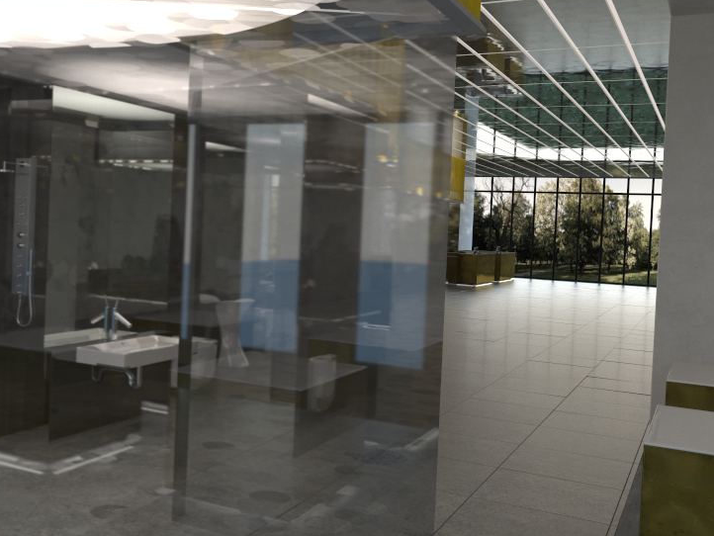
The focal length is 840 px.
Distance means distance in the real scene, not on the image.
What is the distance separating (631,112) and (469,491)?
1792cm

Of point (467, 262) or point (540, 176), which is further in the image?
point (540, 176)

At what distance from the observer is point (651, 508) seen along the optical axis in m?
6.00

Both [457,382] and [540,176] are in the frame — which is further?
[540,176]

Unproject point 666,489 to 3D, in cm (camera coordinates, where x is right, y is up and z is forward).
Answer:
(196, -143, 596)

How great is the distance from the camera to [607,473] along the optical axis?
9606 millimetres

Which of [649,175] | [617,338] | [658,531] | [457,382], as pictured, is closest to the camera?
[658,531]

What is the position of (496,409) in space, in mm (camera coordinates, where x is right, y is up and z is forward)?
(1913, -1992, 12504)

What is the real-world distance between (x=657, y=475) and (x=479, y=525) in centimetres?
198

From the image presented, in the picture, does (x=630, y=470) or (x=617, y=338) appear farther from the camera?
(x=617, y=338)

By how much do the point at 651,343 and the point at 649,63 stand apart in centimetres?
752

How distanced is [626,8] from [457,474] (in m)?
7.85

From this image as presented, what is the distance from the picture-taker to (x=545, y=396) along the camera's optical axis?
13.9m

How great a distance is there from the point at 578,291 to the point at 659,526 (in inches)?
1442

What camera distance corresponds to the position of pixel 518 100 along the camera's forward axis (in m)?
22.3

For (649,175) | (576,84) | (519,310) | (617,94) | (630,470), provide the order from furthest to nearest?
(649,175)
(519,310)
(617,94)
(576,84)
(630,470)

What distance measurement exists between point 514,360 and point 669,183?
21.8ft

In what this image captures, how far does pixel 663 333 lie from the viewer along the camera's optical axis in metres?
11.7

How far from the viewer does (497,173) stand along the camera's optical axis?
4939 centimetres

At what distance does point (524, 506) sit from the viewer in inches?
321

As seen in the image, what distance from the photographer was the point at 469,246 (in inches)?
2046

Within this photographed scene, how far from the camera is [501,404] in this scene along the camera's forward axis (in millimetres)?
12885

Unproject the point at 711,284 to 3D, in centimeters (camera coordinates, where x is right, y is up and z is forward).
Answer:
(435, -19, 1150)
